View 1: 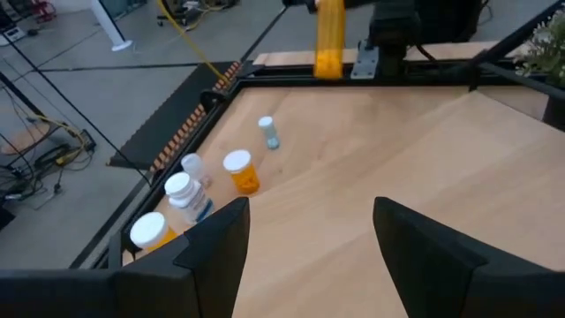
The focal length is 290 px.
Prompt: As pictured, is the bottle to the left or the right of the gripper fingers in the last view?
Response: Left

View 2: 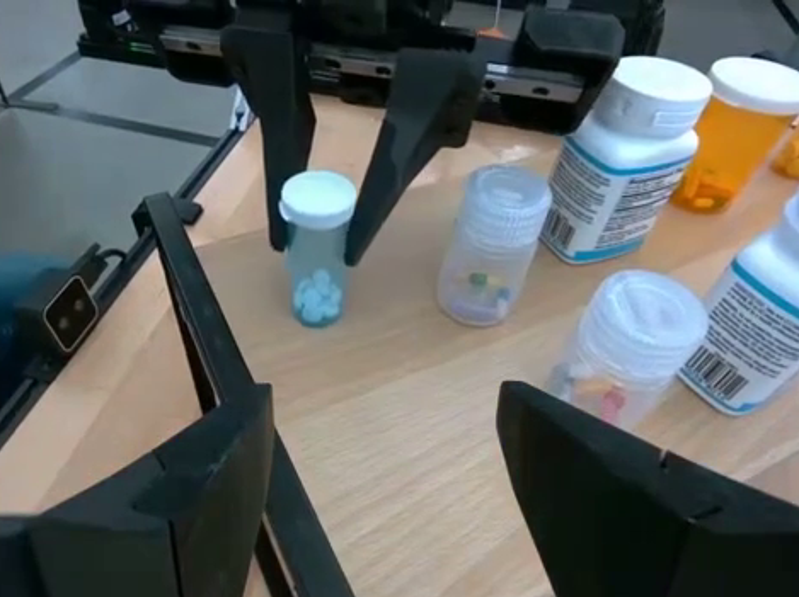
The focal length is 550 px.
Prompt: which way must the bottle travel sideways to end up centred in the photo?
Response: Left

